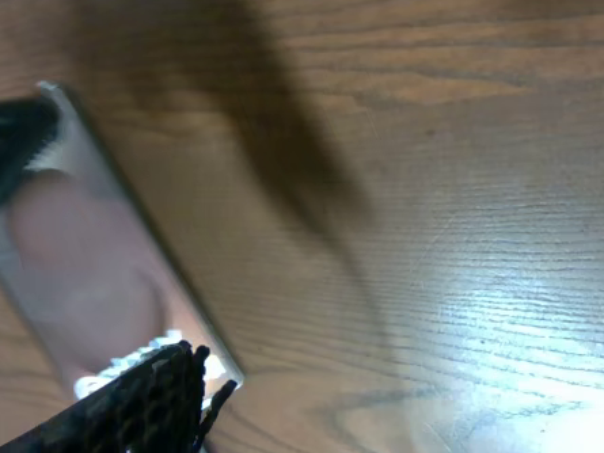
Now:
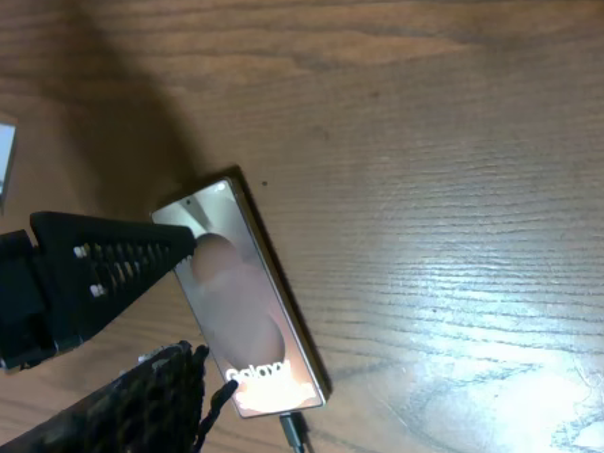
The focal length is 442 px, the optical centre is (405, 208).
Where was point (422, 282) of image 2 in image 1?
[471, 314]
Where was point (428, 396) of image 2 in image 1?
[473, 425]
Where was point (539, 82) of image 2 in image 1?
[593, 124]
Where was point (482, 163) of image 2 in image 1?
[533, 201]
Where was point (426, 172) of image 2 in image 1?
[478, 208]
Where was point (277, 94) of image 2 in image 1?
[338, 129]
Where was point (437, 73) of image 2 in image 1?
[491, 114]
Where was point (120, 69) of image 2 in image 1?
[198, 104]
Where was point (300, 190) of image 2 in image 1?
[357, 220]
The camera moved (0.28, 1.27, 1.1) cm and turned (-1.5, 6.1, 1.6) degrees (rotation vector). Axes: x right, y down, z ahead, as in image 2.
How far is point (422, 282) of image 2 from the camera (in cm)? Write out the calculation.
Match in image 1: (471, 314)
Lens distortion: small
Corrected for the turn = (471, 314) rotated by (1.5, -6.1, -1.6) degrees = (426, 300)
Shift in y = 300 - 282 = 18 px
Pixels from centre = 300 - 208 = 92 px
Depth = (focal length × move down - pixels from centre × move ahead) / shift = (442 × 1.27 - 92 × 1.1) / 18 = (561.34 - 101.2) / 18 = 460.14 / 18 = 25.6 cm
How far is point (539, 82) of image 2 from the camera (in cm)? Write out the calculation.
Match in image 1: (593, 124)
Lens distortion: small
Corrected for the turn = (593, 124) rotated by (1.5, -6.1, -1.6) degrees = (538, 111)
Shift in y = 111 - 82 = 29 px
Pixels from centre = 111 - 208 = -97 px
Depth = (focal length × move down - pixels from centre × move ahead) / shift = (442 × 1.27 - (-97) × 1.1) / 29 = (561.34 - (-106.7)) / 29 = 668.04 / 29 = 23.0 cm
